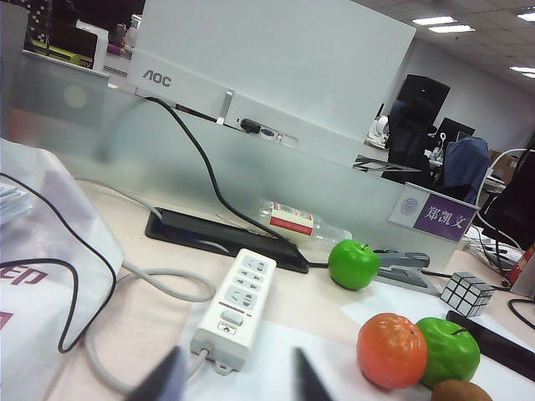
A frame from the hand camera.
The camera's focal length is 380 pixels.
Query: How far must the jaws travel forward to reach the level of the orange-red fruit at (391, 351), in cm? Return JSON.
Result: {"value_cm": 20.8}
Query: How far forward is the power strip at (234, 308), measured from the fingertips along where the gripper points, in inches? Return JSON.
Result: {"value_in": 9.1}
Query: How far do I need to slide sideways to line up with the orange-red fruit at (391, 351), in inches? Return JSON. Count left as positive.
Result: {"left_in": -5.1}
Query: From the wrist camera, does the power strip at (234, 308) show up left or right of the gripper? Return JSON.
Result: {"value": "left"}
